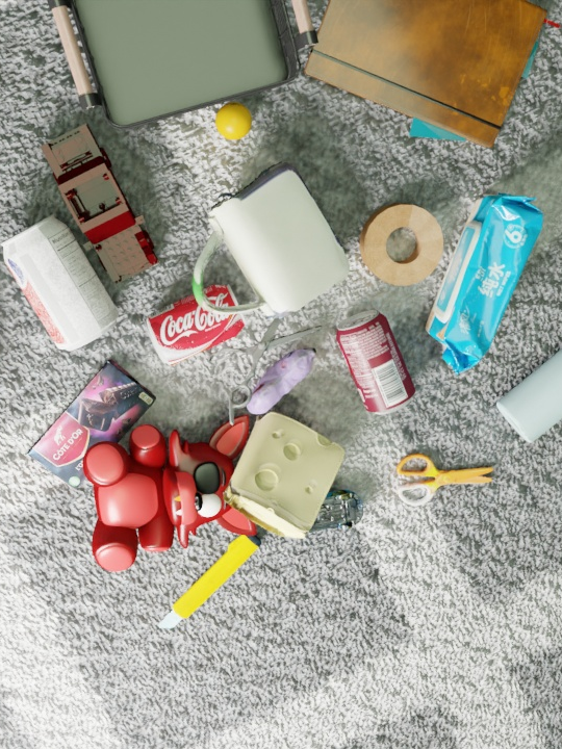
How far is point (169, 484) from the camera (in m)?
1.05
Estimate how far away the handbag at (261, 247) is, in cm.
105.5
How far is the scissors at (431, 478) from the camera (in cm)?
119.9
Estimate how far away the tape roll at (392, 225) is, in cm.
111.0
